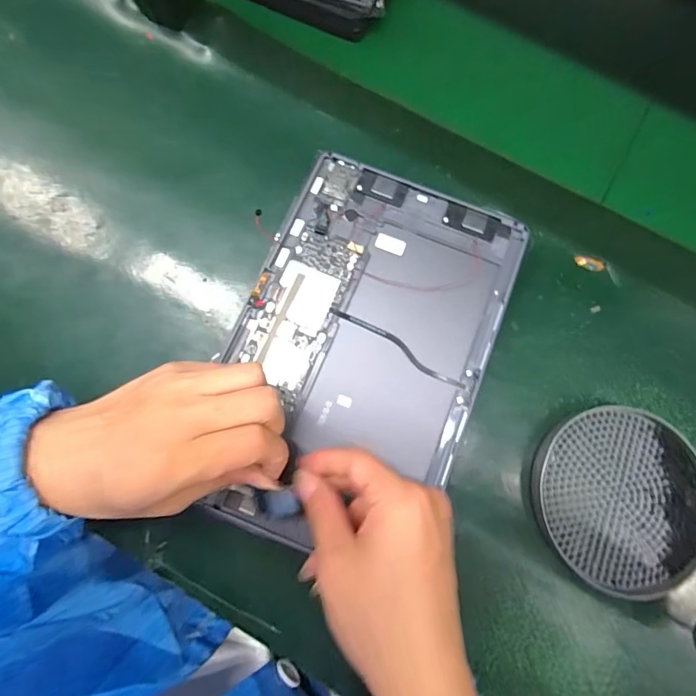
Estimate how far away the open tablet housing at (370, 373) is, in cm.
28.6
